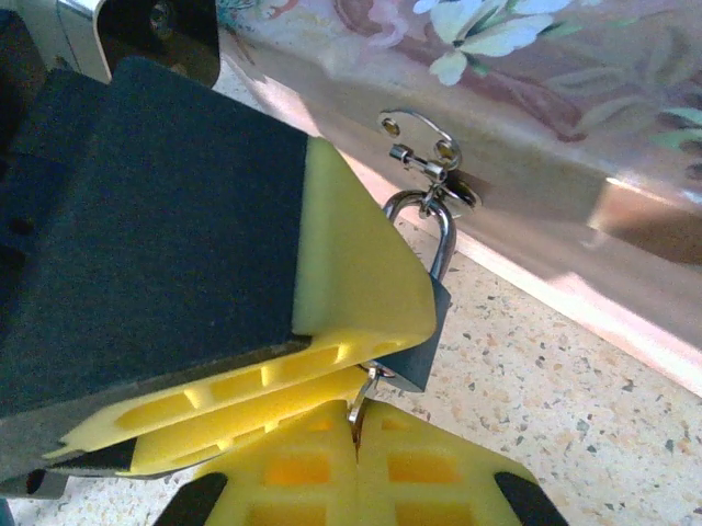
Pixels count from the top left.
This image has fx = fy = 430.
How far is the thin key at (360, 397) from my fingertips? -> About 0.007 m
